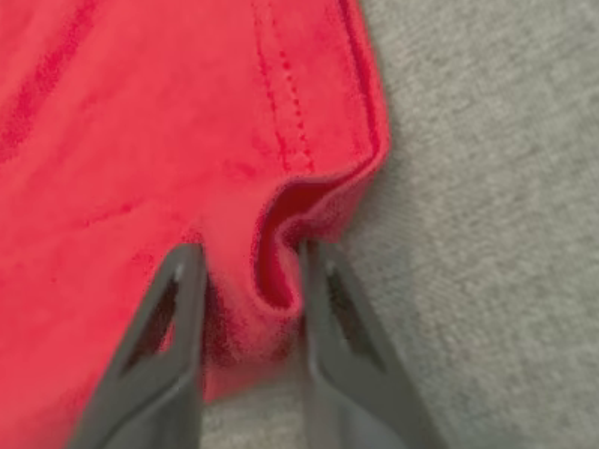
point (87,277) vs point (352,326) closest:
point (352,326)
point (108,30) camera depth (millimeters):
147
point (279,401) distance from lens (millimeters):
107
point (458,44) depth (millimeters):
107
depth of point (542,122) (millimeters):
97
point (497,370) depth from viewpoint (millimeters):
92
